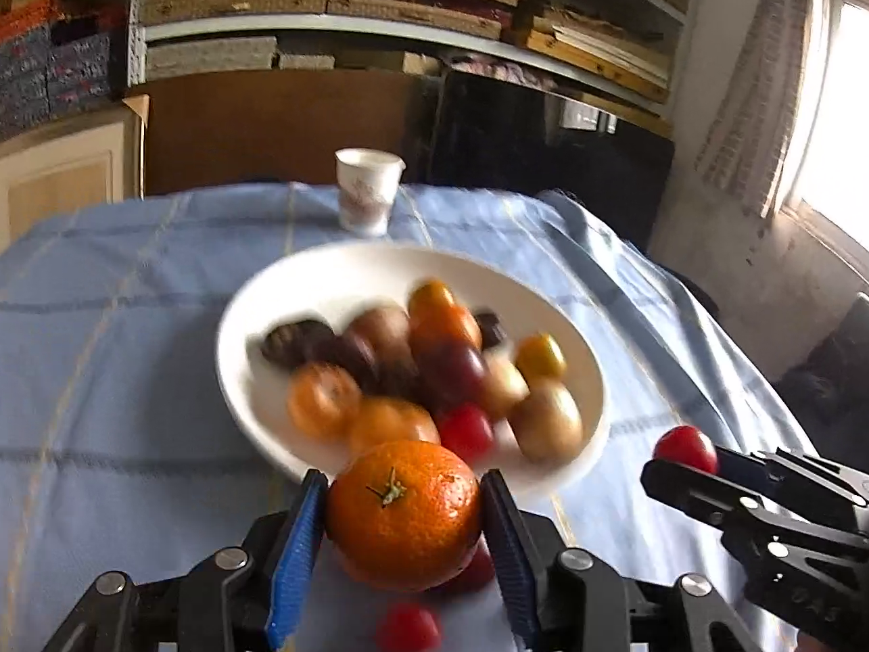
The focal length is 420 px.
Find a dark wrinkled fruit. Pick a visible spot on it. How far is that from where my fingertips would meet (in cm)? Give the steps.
Where the fingertips would meet: pixel (401, 487), depth ≈ 13.1 cm
Dark wrinkled fruit: pixel (286, 343), depth ≈ 25.3 cm
Ahead = object depth - fingertip depth = 25.3 - 13.1 = 12.2 cm
Right of the fingertips ≈ -7.2 cm
Down from the fingertips ≈ -5.7 cm
Total distance = √(ahead² + right² + down²) = √(12.2² + (-7.2)² + (-5.7)²) = 15.3 cm
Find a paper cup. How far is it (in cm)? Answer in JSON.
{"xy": [368, 174], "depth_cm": 39.2}
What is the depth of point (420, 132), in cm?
112.1
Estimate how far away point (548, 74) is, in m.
1.136
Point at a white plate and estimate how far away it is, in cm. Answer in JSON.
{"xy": [331, 281], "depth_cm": 32.6}
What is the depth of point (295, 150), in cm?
107.4
